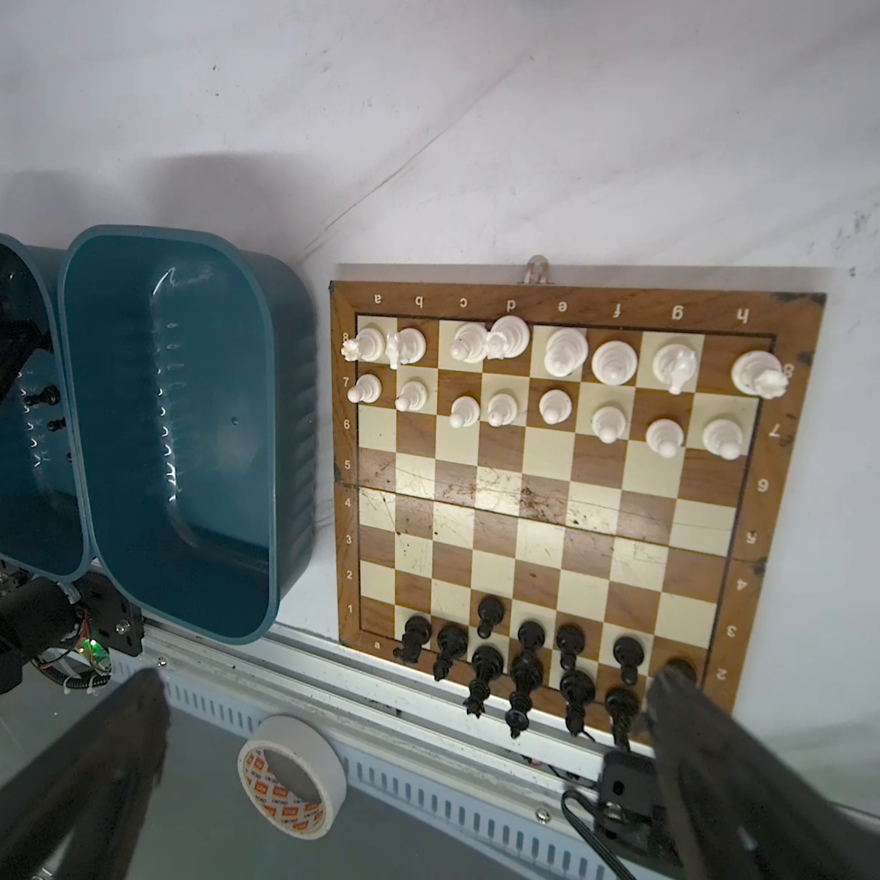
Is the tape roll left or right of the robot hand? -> Left
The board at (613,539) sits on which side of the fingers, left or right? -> Right
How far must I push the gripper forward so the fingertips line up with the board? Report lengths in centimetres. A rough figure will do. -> 14 centimeters
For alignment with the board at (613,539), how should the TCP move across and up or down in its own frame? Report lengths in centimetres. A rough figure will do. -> 11 centimeters right, 8 centimeters down
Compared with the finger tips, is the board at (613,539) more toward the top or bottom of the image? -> Top
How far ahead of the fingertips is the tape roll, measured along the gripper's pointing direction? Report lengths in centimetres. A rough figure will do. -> 18 centimeters
